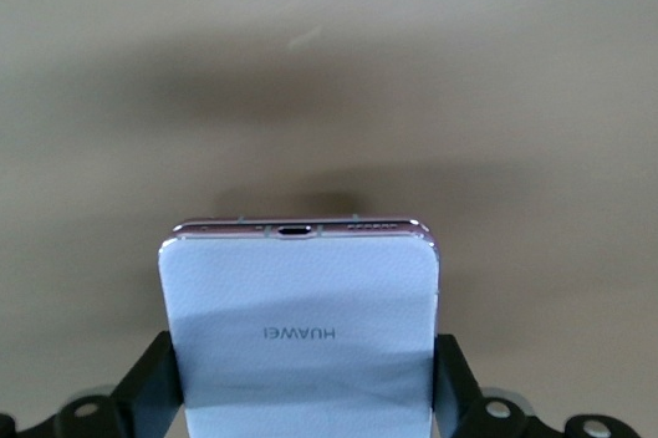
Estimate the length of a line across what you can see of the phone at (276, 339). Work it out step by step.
Real size ≈ 7.2 cm
Opposite edges: (172, 339), (433, 339)
Size in the image = 433 - 172 = 261 px
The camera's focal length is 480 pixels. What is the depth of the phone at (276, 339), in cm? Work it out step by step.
Depth = focal length · real size / size in the image = 480 · 7.2 / 261 = 13.2 cm
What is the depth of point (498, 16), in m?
0.167
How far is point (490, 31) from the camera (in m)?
0.169
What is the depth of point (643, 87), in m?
0.177
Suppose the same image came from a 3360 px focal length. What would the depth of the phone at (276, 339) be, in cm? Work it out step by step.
Depth = focal length · real size / size in the image = 3360 · 7.2 / 261 = 92.7 cm
